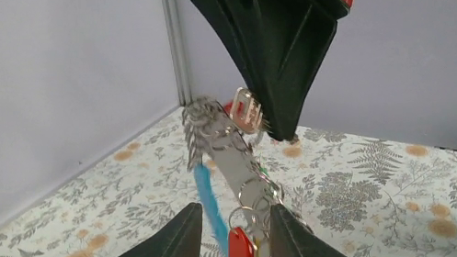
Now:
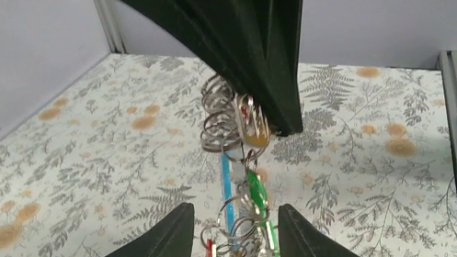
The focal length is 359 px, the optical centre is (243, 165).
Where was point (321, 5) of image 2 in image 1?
[376, 84]
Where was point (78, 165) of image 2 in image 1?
[144, 205]
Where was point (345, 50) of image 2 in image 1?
[396, 127]
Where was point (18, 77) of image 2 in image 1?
[103, 121]
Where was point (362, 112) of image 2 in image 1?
[408, 189]
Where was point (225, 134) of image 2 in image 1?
moved
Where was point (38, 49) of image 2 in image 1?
[122, 99]
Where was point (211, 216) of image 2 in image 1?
out of view
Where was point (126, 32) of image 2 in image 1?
[196, 89]
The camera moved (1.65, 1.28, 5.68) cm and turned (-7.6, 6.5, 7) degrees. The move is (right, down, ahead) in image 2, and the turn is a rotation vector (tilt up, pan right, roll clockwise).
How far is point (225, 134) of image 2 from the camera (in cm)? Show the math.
Match in image 1: it moved, so can't triangulate
Depth by eye ≈ 17.2 cm
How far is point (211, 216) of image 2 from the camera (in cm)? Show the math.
Match in image 1: out of view, so can't triangulate
Depth by eye ≈ 43.6 cm
